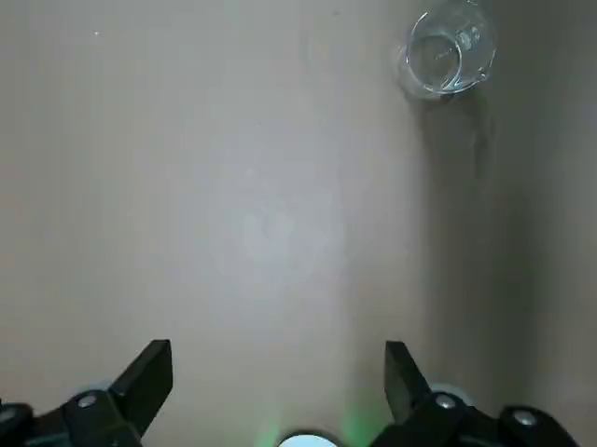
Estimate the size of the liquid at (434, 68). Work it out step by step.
Real span ≈ 7.0 cm
Edge pixels: (434, 35), (434, 89)
Span in the image = 89 - 35 = 54 px
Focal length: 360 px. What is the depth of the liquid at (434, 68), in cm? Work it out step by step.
Depth = focal length * real span / span in the image = 360 * 7.0 / 54 = 46.7 cm
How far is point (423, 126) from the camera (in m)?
0.523
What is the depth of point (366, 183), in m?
0.556
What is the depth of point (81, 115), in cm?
57.8
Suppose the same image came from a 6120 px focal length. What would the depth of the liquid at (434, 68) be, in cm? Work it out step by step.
Depth = focal length * real span / span in the image = 6120 * 7.0 / 54 = 793.3 cm
